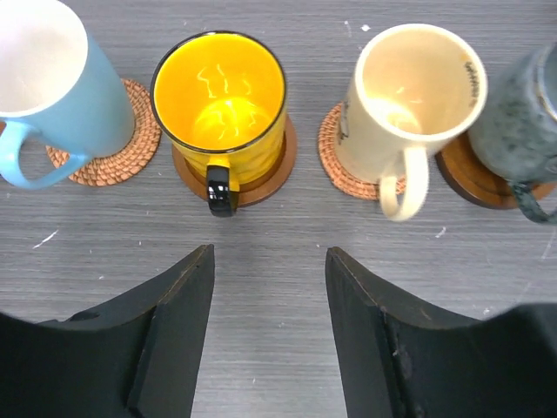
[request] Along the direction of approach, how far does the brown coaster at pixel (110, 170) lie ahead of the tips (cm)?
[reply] 13.9
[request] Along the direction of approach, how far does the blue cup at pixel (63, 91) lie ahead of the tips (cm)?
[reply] 10.2
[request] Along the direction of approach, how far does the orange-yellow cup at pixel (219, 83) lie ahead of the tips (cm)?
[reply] 16.1
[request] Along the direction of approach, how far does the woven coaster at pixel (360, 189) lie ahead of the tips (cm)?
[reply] 12.3
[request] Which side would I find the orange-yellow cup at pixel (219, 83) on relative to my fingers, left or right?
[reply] left
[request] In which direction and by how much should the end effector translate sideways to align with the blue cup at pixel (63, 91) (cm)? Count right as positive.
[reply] -12.3
